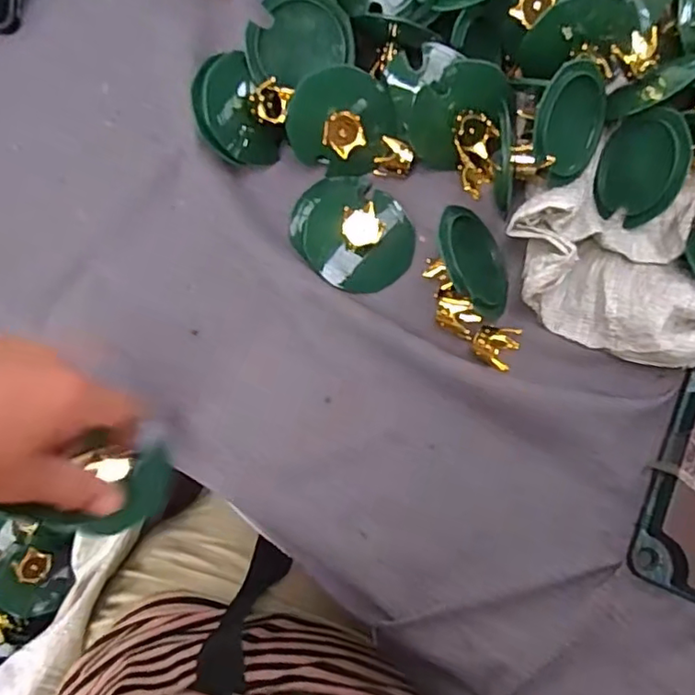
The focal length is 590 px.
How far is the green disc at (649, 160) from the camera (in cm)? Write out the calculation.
Endpoints: (642, 112), (642, 225)
Real size ≈ 7.5 cm
Size in pixels = 225 - 112 = 113 px
Depth = focal length * real size / size in pixels = 590 * 7.5 / 113 = 39.2 cm
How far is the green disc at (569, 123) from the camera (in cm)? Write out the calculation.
Endpoints: (584, 59), (558, 186)
Real size ≈ 8.3 cm
Size in pixels = sqrt((584 - 558)^2 + (186 - 59)^2) = 130 px
Depth = focal length * real size / size in pixels = 590 * 8.3 / 130 = 37.7 cm
